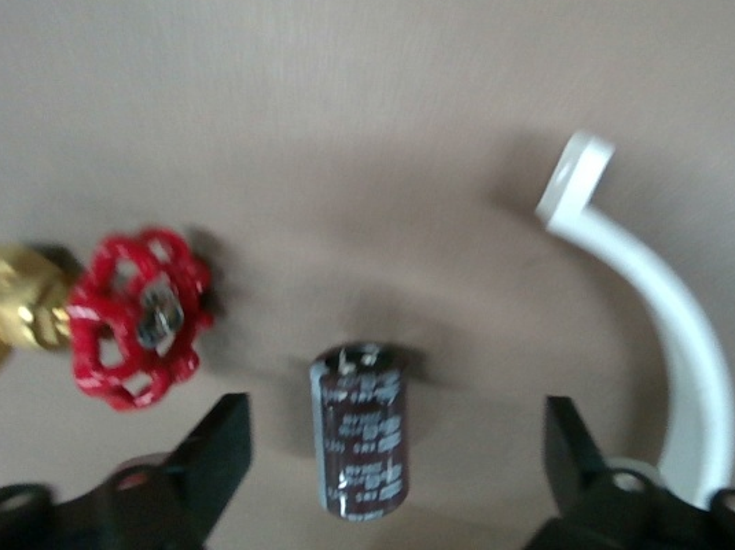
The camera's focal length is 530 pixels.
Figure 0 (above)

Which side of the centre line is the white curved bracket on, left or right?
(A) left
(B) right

B

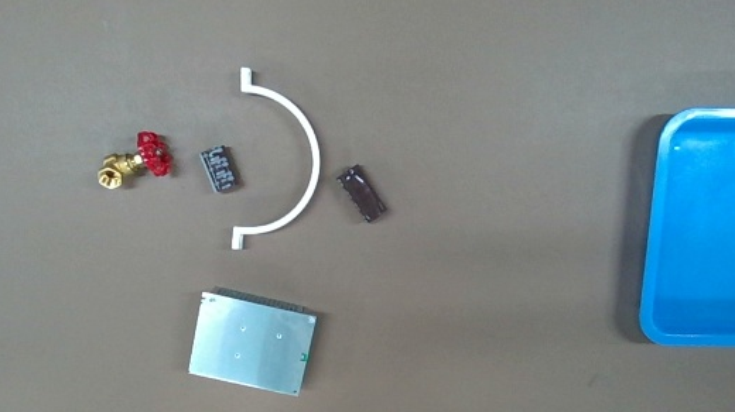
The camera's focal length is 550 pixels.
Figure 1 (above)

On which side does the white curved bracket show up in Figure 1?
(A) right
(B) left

B

